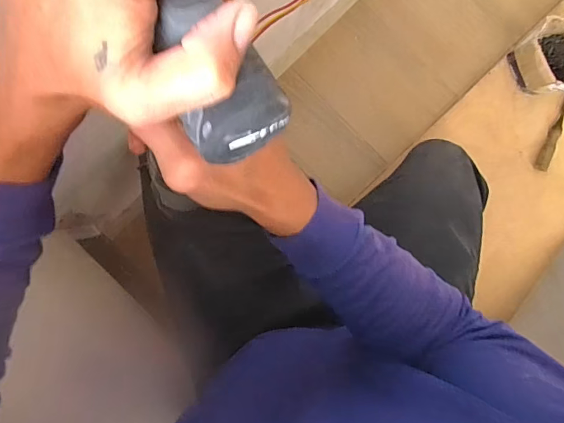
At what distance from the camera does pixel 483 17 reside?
804 millimetres

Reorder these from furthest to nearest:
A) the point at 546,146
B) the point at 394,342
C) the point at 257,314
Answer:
the point at 546,146, the point at 257,314, the point at 394,342

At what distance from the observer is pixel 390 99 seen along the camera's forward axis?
2.715 feet

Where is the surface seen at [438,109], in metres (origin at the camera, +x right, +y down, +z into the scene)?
(0.316, -0.207, 0.816)

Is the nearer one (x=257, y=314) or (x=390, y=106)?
(x=257, y=314)

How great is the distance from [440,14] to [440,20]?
1.2 cm

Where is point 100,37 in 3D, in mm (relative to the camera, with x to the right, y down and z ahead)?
(-67, -65, 154)

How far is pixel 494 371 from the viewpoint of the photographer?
29.8 centimetres

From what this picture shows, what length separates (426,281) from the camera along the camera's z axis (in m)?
0.342

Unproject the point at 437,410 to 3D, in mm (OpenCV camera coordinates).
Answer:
(104, 130, 290)

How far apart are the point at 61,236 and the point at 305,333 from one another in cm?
46.0

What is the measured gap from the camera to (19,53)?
0.588ft

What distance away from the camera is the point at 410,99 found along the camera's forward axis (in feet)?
2.698

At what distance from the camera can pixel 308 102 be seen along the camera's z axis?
842 mm

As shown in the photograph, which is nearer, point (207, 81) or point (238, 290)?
point (207, 81)

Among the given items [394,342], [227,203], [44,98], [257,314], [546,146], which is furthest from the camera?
[546,146]

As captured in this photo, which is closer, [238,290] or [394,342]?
[394,342]

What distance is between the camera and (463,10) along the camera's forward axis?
807mm

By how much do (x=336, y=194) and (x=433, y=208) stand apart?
26.2cm

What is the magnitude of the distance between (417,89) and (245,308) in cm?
55.1

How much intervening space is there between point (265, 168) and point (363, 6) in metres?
0.708

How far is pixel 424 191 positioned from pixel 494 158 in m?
0.294

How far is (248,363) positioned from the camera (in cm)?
41.7
